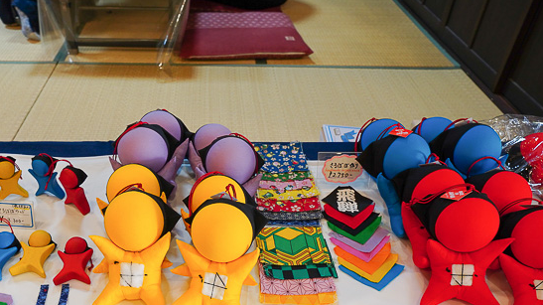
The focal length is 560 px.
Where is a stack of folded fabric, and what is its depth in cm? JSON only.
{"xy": [291, 230], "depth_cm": 101.9}
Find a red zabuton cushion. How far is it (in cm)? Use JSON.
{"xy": [239, 34], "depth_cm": 232.2}
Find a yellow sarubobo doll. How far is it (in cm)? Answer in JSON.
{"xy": [218, 260], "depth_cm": 83.9}
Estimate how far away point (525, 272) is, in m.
0.872
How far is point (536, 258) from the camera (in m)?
0.863
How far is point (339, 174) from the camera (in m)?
1.121
